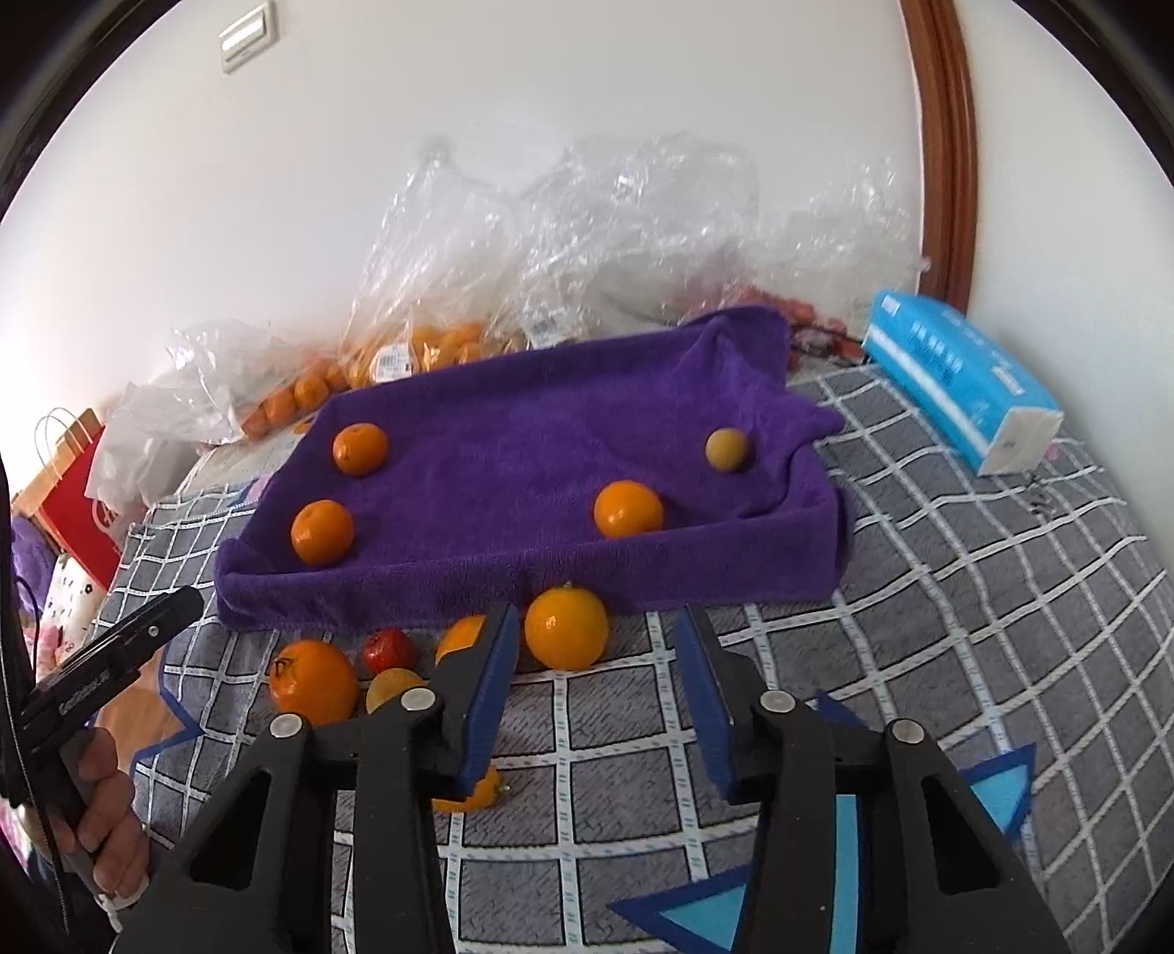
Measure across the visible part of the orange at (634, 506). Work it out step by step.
Physical size ≈ 3.1 cm
Edge pixels: (593, 514), (661, 501)
Size in the image = √((661 - 593)² + (514 - 501)²) = 69 px
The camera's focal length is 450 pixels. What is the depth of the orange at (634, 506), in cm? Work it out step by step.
Distance from the camera = focal length × physical size / size in the image = 450 × 3.1 / 69 = 20.2 cm
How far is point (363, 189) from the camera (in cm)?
35.9
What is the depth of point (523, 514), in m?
0.246
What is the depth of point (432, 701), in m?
0.073
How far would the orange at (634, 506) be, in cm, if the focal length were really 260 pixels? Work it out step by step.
Distance from the camera = focal length × physical size / size in the image = 260 × 3.1 / 69 = 11.7 cm
